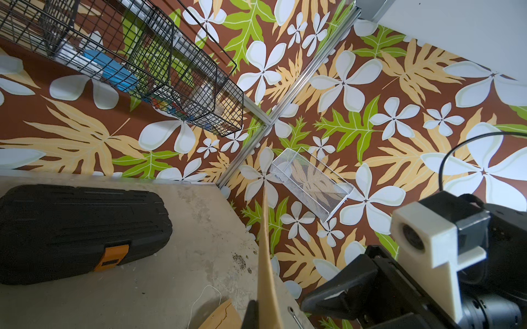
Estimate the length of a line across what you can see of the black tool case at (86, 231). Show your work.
Actual size ~ 13.7 cm
Endpoints: (86, 187), (86, 272)
Apparent size = 272 - 187 = 85 px
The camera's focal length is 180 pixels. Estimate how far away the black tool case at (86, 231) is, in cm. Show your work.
Depth = focal length * actual size / apparent size = 180 * 13.7 / 85 = 29.0 cm
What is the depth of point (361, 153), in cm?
65.6
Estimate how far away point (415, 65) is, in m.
0.621
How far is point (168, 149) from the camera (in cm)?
58.0
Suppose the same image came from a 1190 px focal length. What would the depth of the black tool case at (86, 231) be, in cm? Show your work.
Depth = focal length * actual size / apparent size = 1190 * 13.7 / 85 = 191.8 cm
